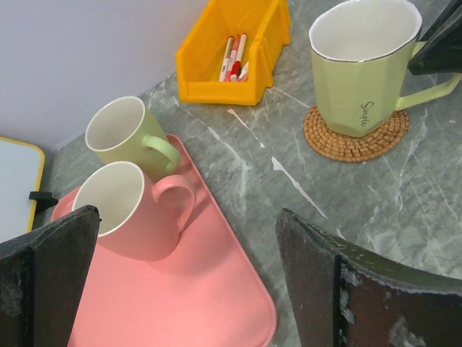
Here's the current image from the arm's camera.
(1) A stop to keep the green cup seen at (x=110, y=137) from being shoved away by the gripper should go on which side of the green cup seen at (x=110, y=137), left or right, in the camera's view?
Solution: left
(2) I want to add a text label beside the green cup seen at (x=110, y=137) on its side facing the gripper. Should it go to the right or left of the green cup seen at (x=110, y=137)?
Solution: right
